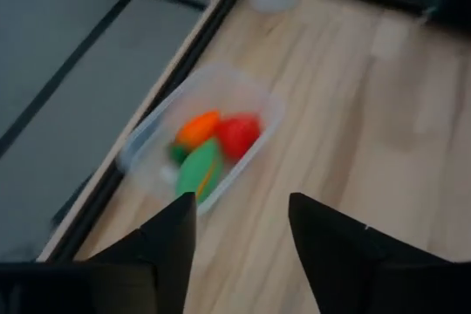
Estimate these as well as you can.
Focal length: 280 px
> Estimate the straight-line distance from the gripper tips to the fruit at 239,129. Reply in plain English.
Measured at the fingertips, my distance to the fruit at 239,129 is 0.247m.
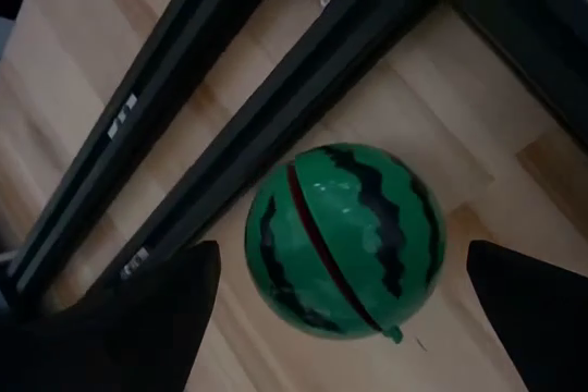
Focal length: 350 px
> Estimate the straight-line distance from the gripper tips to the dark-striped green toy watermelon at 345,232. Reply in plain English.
Measured at the fingertips, my distance to the dark-striped green toy watermelon at 345,232 is 0.024m.
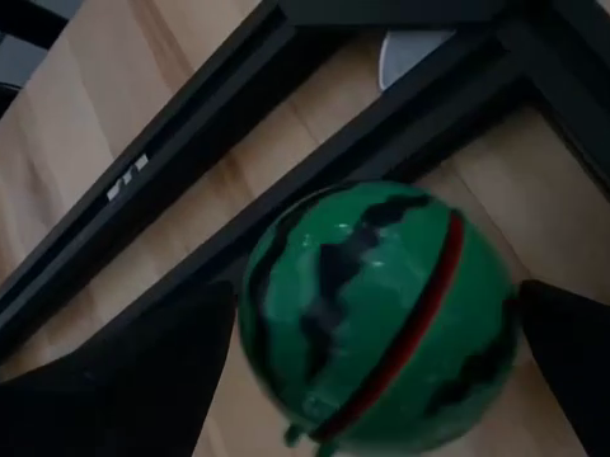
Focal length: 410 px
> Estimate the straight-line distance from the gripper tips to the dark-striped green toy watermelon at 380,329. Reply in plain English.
Measured at the fingertips, my distance to the dark-striped green toy watermelon at 380,329 is 0.029m.
